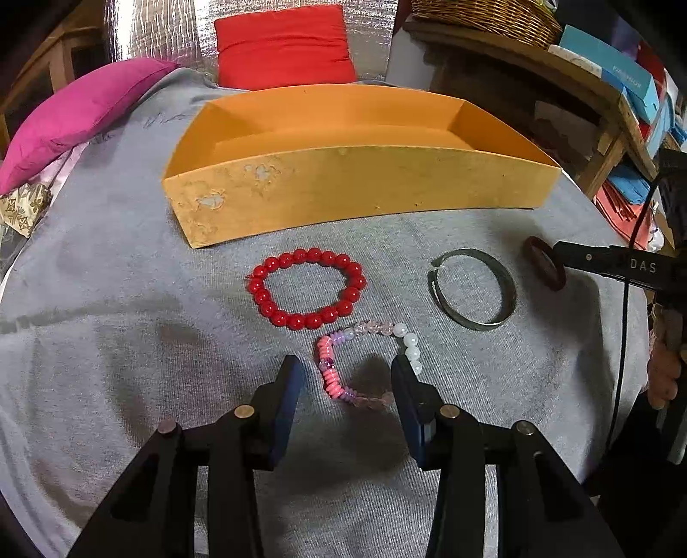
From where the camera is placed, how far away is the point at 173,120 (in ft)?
1.04

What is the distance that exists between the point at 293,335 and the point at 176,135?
0.39 metres

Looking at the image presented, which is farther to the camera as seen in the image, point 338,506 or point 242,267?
point 242,267

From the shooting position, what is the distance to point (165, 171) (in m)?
0.12

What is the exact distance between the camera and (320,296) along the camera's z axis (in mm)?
155

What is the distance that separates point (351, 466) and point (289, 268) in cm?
12.2

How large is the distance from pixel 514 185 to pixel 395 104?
201 millimetres

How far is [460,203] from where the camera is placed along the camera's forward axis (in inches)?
8.07

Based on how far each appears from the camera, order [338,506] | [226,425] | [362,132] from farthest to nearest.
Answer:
[362,132] > [338,506] > [226,425]

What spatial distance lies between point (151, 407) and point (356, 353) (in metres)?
0.12

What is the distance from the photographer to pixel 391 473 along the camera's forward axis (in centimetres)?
10.3

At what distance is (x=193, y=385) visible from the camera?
12.0 centimetres

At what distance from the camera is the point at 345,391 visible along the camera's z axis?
12.4cm

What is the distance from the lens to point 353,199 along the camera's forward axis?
0.17 meters

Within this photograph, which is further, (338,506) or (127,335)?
(127,335)

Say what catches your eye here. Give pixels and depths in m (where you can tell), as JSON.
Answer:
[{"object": "red bead bracelet", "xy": [313, 254]}, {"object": "orange box", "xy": [344, 189], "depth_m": 0.166}, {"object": "pink cushion", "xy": [80, 111]}, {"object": "red cushion", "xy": [284, 47]}, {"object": "silver bangle", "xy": [506, 291]}, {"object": "wicker basket", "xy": [485, 16]}]

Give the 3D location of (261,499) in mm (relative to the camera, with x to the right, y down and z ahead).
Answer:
(-39, 97, 92)

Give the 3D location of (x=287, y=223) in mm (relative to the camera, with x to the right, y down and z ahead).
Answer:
(-39, -50, 177)
